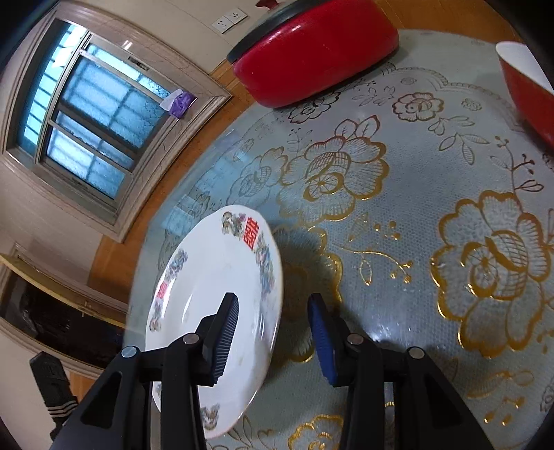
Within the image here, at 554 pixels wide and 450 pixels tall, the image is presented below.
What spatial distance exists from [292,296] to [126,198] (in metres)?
1.496

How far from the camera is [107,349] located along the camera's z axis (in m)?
2.039

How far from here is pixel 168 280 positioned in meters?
0.214

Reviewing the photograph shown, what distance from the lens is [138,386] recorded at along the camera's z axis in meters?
0.050

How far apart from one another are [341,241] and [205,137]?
111.9cm

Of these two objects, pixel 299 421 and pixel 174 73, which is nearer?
pixel 299 421

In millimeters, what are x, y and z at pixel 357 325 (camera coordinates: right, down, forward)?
(46, 46, 103)

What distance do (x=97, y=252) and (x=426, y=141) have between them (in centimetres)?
207.9

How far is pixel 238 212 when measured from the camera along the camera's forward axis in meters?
0.168

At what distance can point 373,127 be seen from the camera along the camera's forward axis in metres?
0.158

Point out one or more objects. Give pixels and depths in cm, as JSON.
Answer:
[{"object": "plate", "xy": [211, 287], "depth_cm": 18.9}]

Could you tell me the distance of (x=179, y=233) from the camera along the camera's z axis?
362mm

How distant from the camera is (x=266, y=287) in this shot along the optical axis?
0.113m

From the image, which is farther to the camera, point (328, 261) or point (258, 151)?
point (258, 151)

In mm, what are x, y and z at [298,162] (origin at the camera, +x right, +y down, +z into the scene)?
(27, -80, 208)

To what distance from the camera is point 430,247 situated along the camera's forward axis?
9.2 cm

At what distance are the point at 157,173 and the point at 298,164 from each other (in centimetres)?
117.3

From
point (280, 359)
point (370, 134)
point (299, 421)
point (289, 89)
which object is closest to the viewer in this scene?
point (299, 421)
